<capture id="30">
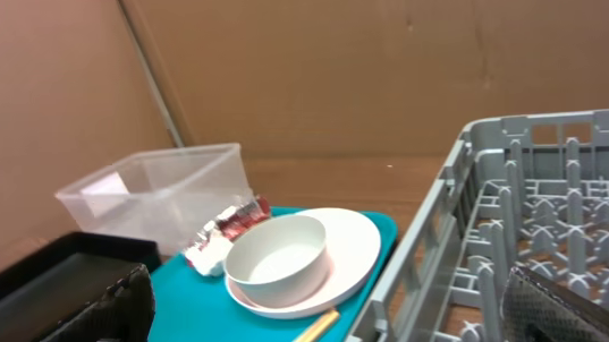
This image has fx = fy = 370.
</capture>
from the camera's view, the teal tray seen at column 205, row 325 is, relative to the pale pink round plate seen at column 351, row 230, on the left.
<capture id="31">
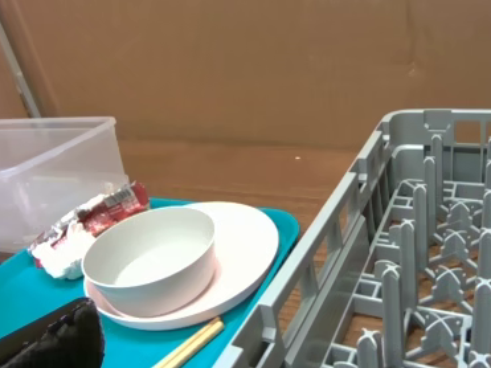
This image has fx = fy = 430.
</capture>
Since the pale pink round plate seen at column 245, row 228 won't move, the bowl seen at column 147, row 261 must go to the right in the image to meet it.
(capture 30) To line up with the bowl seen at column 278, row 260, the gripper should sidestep left.
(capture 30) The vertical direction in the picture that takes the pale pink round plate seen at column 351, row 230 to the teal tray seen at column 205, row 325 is down.
